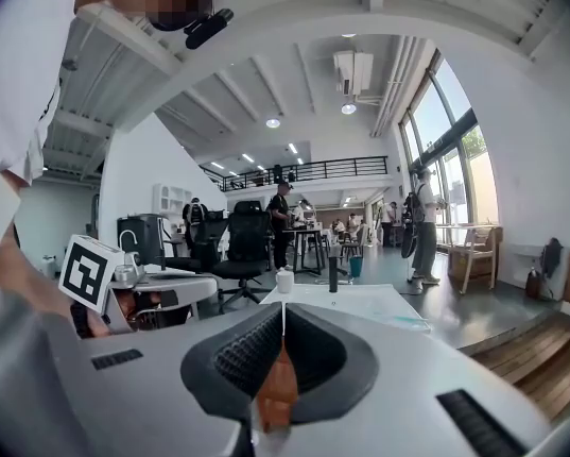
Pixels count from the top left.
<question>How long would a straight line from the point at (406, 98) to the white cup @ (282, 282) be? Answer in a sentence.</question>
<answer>The point at (406, 98) and the white cup @ (282, 282) sit about 6.62 metres from each other.</answer>
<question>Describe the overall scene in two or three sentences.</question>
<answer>This is a wide-angle view of a bright, high-ceilinged workspace with white walls, a railed mezzanine and tall windows on the right. Several people are standing or sitting around tables in the background. In the foreground are the dark jaws of a gripper, and a person at the left edge is near a cube with a black-and-white marker on it.</answer>
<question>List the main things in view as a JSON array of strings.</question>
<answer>["gripper jaws", "marker cube", "white cup", "white table", "office chair", "people", "wooden chair", "windows", "mezzanine railing", "ceiling lights"]</answer>
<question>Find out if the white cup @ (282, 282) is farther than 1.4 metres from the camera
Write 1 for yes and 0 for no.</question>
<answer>0</answer>
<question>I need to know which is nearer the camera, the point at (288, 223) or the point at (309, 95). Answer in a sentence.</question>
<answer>Of the point at (288, 223) and the point at (309, 95), the lower depth value goes to the point at (288, 223).</answer>
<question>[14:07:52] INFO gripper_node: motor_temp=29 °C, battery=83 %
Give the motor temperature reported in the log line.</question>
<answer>The log line reports a motor temperature of 29 °C.</answer>
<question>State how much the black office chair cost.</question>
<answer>The photo can't show what the chair cost, so I can't tell.</answer>
